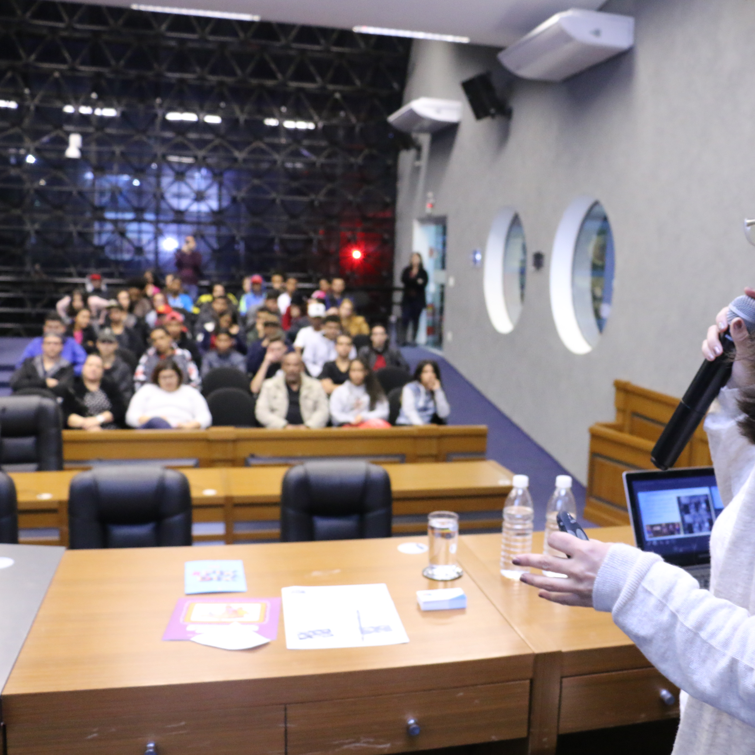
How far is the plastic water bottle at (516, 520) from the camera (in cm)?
276.2
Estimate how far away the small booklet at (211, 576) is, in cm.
254.1
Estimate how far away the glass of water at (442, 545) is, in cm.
269.5
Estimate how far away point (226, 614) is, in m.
2.299
